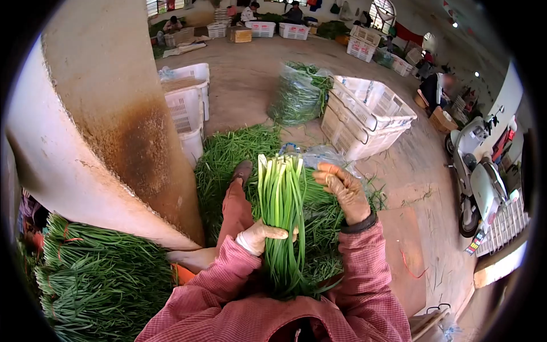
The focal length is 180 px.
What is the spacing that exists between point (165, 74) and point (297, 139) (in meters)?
1.232

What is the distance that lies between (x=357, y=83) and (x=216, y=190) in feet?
4.162

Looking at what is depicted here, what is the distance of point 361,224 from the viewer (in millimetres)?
258

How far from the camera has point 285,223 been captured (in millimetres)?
303

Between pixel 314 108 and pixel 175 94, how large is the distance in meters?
1.003

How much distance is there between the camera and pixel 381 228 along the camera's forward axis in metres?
0.252

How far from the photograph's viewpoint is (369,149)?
109.5 cm

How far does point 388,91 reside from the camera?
1174 mm

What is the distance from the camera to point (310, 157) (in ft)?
3.321

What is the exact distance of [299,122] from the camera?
1.307m

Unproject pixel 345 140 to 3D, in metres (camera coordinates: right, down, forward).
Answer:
(0.526, -0.221, 1.107)

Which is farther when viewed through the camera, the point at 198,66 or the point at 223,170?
the point at 198,66

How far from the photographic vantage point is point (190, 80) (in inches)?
43.85

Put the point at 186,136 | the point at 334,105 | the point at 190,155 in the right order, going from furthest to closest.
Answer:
the point at 334,105 → the point at 190,155 → the point at 186,136

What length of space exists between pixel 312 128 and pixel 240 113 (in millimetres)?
599

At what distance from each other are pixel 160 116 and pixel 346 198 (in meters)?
0.552

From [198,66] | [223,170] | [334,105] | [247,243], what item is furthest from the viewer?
[198,66]

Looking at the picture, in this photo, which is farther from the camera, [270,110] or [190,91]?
[270,110]

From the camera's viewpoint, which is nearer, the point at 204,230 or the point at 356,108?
the point at 204,230

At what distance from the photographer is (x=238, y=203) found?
1.696ft

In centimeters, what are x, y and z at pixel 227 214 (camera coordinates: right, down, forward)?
(-12.6, 12.8, 51.8)

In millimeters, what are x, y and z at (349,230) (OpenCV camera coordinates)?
(141, 102, 272)

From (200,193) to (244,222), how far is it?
46.7 centimetres
